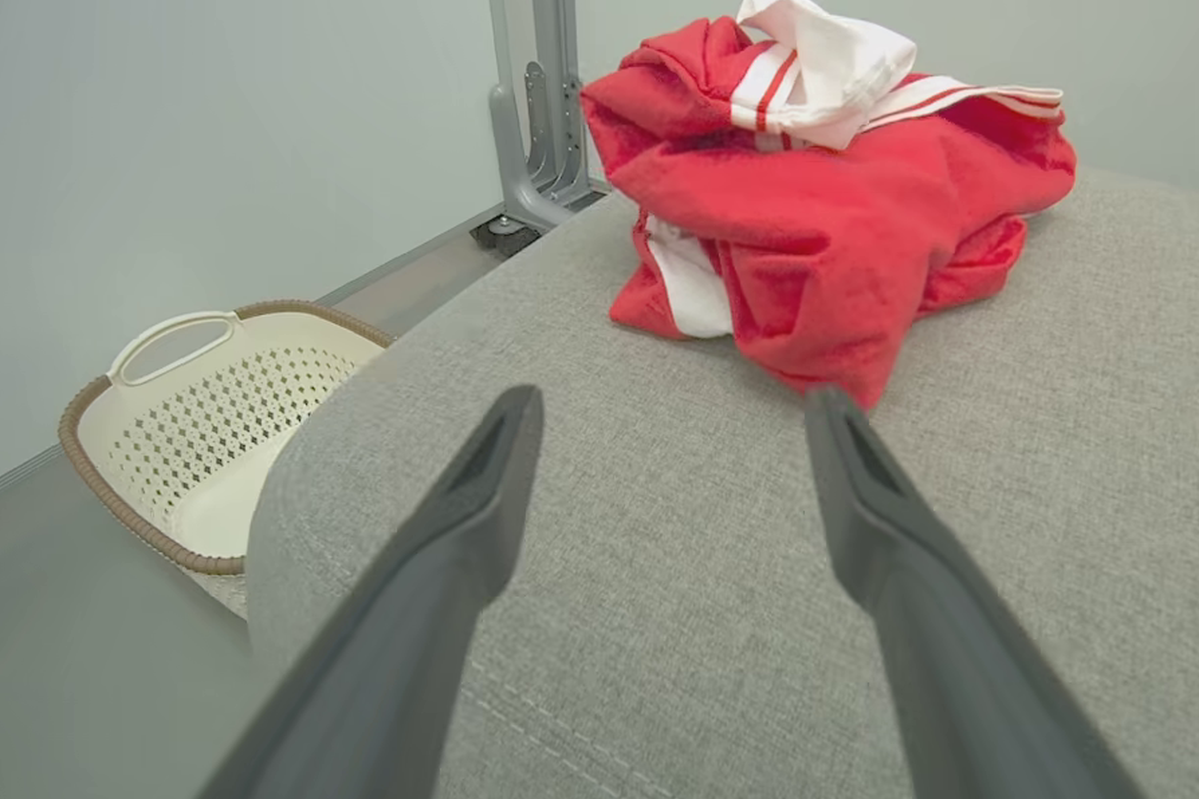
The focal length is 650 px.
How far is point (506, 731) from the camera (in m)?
0.179
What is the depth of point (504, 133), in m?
0.954
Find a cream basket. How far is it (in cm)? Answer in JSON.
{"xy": [175, 435], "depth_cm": 59.0}
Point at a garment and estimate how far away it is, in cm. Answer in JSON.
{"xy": [812, 243], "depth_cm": 20.4}
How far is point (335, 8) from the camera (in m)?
0.685
